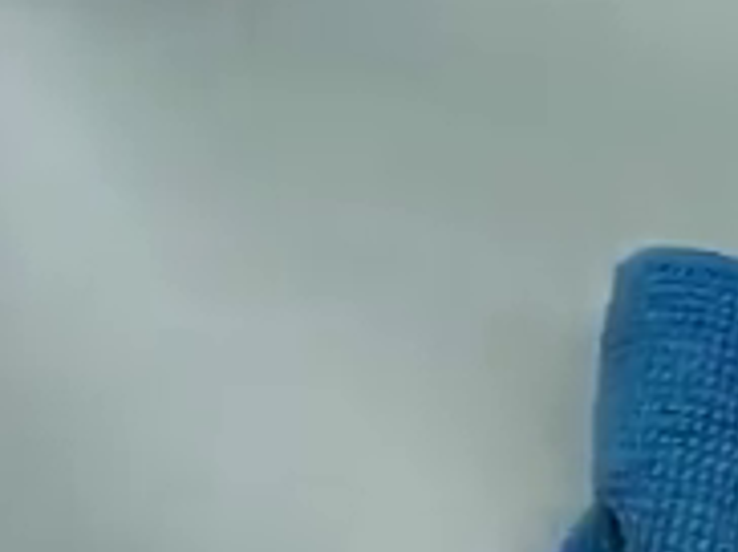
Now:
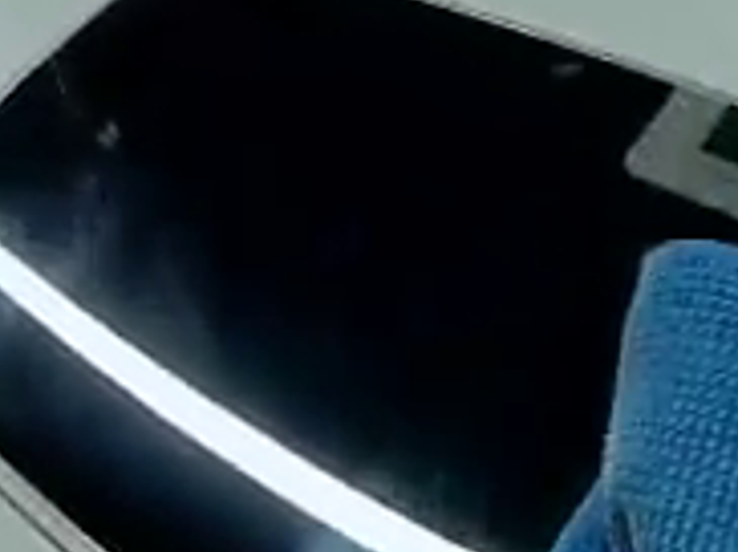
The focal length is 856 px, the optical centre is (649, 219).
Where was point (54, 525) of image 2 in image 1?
out of view
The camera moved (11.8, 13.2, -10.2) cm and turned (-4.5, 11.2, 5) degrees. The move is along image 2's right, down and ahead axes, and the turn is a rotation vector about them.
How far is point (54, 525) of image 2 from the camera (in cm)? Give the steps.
Same point in image 1: out of view, so can't triangulate
Estimated depth ~ 12.2 cm
